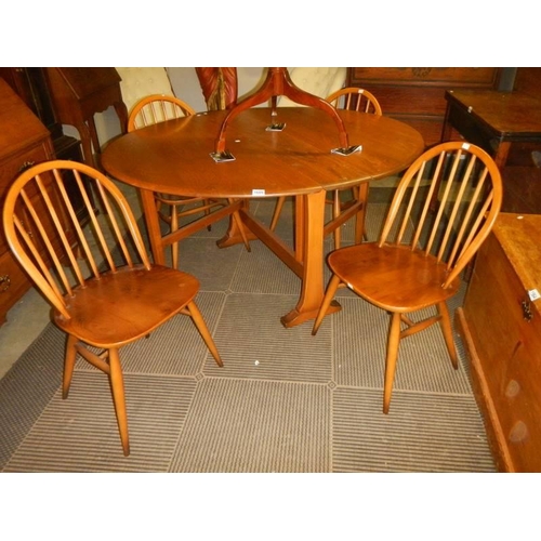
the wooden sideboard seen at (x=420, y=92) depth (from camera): 10.8 ft
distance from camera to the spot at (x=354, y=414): 6.1 ft
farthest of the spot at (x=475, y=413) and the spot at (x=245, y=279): the spot at (x=245, y=279)
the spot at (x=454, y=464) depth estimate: 5.6 ft
